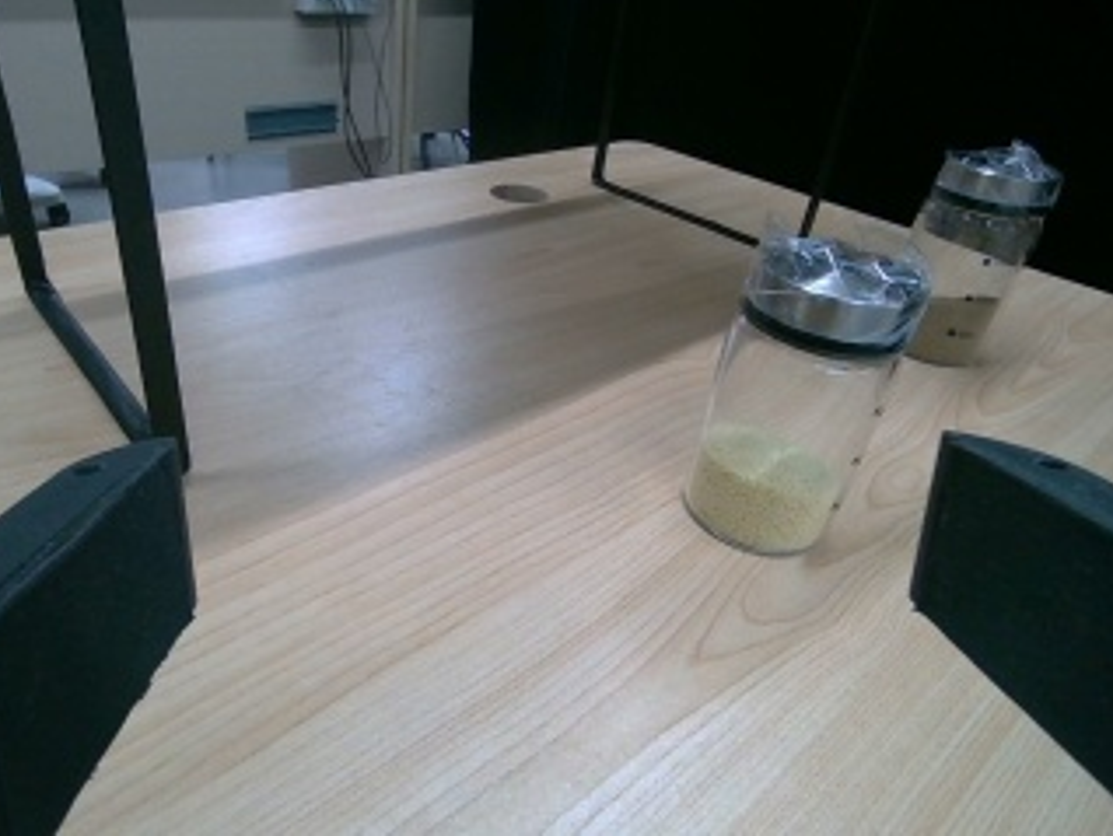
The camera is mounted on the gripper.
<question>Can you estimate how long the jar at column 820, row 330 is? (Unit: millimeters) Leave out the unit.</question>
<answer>132</answer>
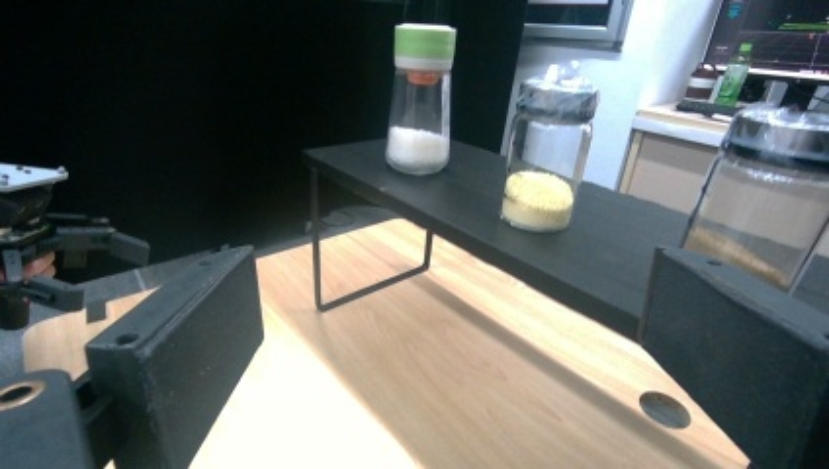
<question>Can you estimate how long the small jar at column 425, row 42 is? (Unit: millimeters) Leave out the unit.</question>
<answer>131</answer>
